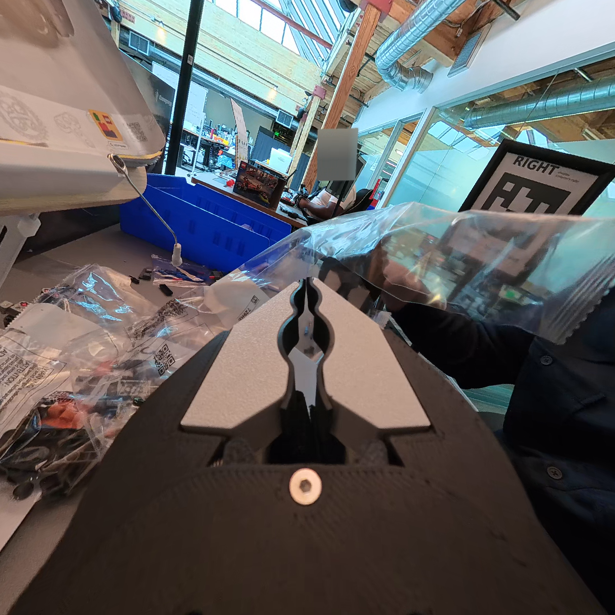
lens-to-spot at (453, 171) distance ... 134 inches.
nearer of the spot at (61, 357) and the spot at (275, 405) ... The spot at (275, 405).
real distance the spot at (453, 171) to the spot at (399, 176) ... 30 inches.
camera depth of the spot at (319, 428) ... 10 inches.
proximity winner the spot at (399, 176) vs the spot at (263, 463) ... The spot at (263, 463).
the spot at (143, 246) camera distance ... 18 inches.
